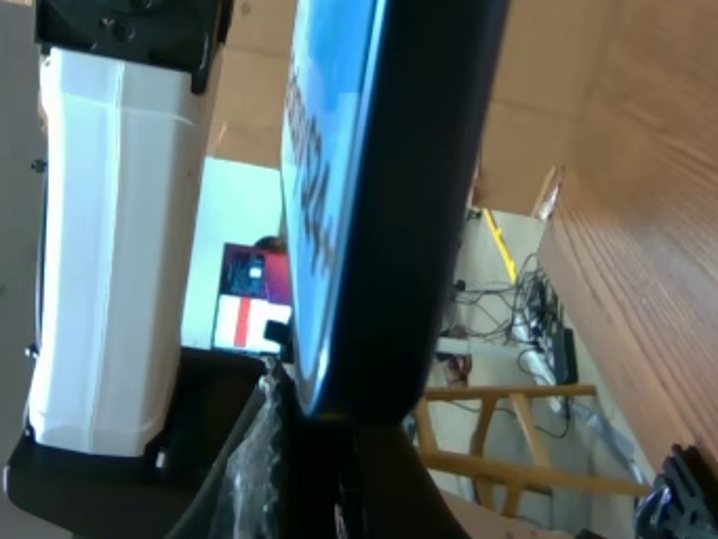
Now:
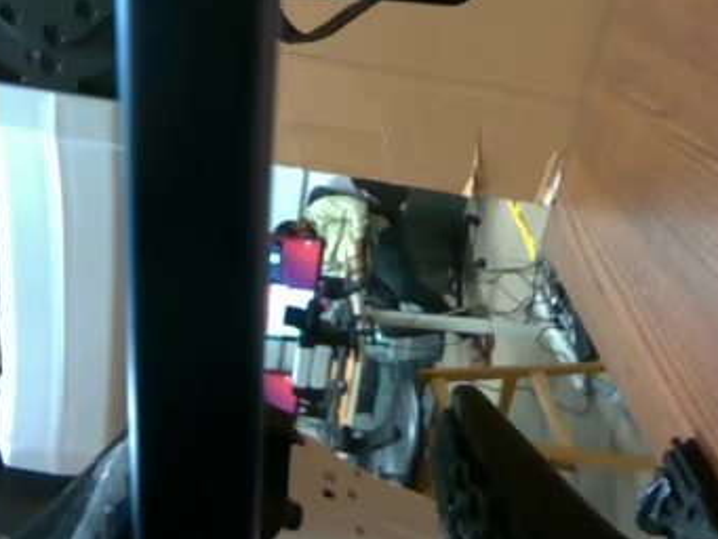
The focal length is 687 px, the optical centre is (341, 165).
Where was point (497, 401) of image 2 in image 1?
[477, 422]
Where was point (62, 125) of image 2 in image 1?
[128, 95]
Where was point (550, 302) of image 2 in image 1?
[530, 324]
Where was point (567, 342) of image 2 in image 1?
[545, 364]
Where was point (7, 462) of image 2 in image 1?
[40, 439]
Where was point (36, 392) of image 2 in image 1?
[75, 369]
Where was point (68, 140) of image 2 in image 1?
[133, 111]
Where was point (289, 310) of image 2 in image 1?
[270, 325]
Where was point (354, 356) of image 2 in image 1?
hidden
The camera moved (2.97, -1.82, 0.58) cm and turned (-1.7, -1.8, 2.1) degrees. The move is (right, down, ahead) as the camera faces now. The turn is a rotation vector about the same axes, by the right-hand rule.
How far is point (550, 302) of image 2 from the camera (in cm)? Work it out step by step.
Same point in image 1: (530, 324)
Lens distortion: small
Without the rotation = (530, 324) rotated by (1.7, 1.8, -2.1) degrees = (558, 297)
Parallax in x = 558 - 550 = 8 px, too small to triangulate
Depth ≈ 304.0 cm
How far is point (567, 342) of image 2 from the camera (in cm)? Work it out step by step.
Same point in image 1: (545, 364)
Lens distortion: small
Without the rotation = (545, 364) rotated by (1.7, 1.8, -2.1) degrees = (574, 336)
Parallax in x = 574 - 567 = 7 px, too small to triangulate
Depth ≈ 281.5 cm
